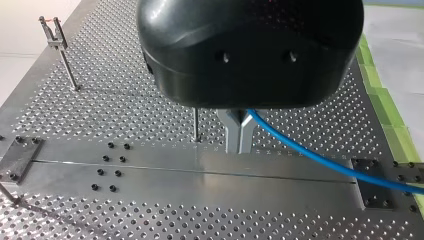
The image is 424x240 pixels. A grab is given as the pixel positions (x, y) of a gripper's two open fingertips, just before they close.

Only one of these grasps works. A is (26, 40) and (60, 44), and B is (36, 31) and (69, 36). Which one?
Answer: B

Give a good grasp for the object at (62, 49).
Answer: [[36, 30], [70, 35]]

